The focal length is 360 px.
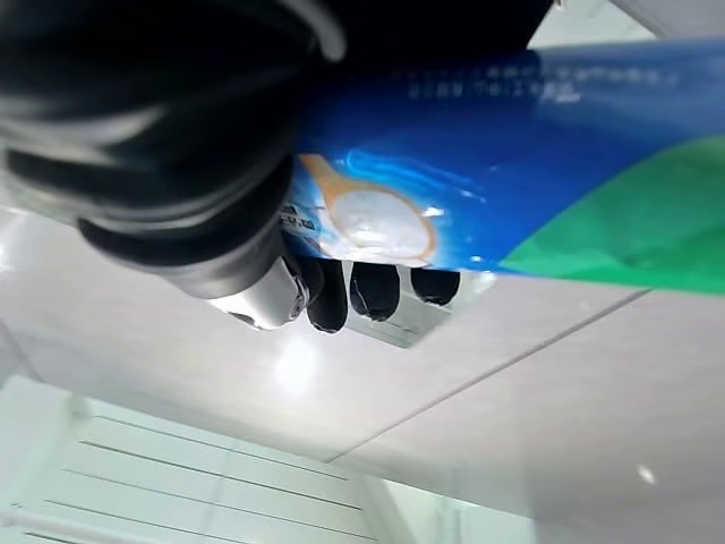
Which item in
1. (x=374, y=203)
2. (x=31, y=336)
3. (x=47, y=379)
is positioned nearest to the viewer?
(x=374, y=203)

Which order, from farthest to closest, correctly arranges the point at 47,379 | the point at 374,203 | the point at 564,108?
the point at 47,379 > the point at 374,203 > the point at 564,108

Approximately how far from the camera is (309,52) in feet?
0.217

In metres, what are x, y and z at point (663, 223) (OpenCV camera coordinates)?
(0.055, -0.011, 0.062)

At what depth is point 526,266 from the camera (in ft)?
0.253

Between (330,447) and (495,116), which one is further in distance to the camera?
(330,447)

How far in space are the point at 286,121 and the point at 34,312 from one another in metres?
0.831

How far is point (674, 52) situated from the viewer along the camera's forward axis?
0.200 ft

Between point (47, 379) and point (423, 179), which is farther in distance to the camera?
point (47, 379)

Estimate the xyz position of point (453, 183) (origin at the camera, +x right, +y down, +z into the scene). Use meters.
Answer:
(0.021, -0.021, 0.070)

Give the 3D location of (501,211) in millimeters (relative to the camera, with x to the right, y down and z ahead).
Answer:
(30, -15, 70)

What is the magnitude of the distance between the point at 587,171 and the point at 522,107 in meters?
0.016

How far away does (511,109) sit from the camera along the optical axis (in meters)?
0.063

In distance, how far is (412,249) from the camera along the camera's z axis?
93mm

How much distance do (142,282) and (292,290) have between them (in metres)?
0.568

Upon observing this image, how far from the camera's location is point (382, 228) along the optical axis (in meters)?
0.088

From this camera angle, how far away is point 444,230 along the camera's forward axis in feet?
0.263

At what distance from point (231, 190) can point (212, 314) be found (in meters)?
0.620

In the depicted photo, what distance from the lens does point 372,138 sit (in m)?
0.074

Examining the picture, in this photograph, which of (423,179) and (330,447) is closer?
(423,179)

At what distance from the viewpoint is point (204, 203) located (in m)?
0.061

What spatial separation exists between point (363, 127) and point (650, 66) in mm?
49

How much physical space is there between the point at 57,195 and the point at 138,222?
0.016m
